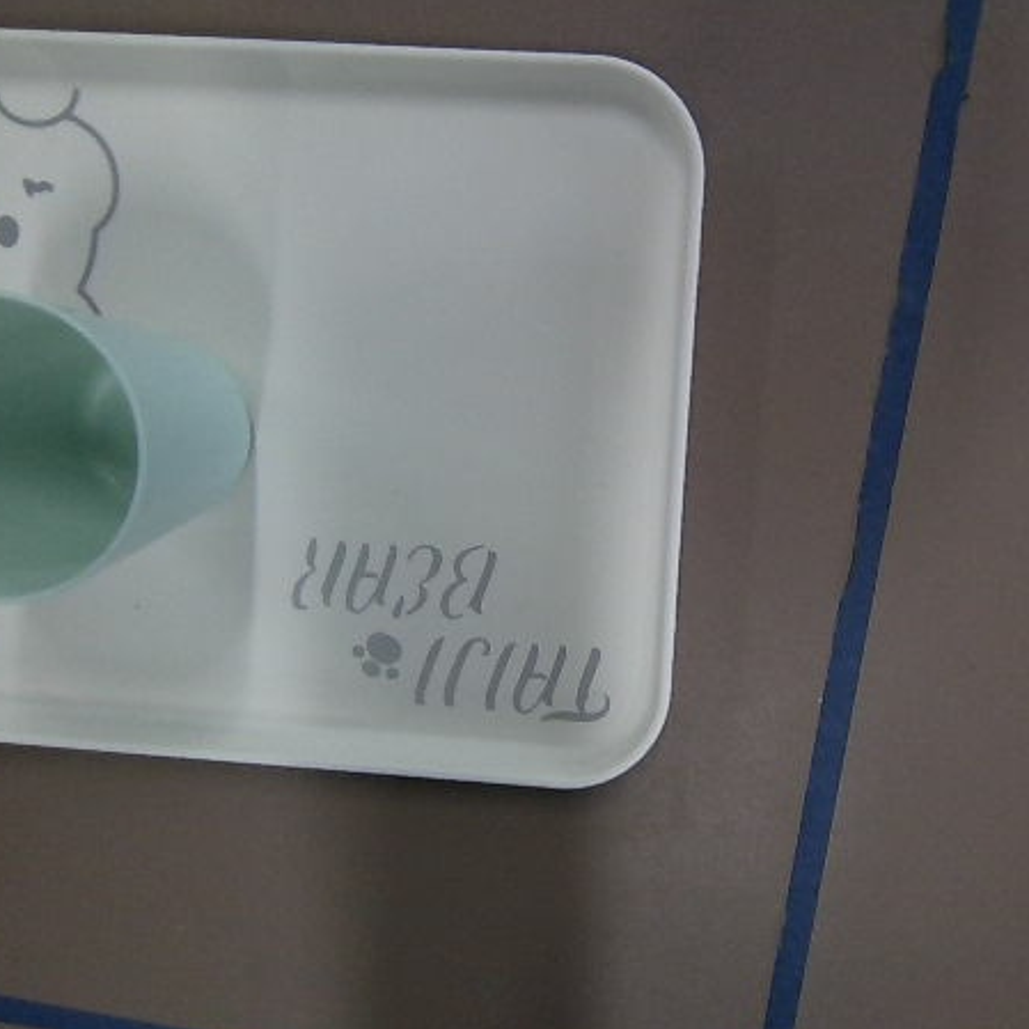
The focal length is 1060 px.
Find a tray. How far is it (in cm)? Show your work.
Pixel: (431, 250)
Edges: (287, 764), (320, 45)
Size in pixels = sqrt((320 - 287)^2 + (764 - 45)^2) = 720 px
True size: about 22.3 cm
Depth = focal length * true size / size in pixels = 1060 * 22.3 / 720 = 32.8 cm
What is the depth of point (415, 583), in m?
0.338
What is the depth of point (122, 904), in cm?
35.8
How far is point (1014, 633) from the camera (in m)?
0.333
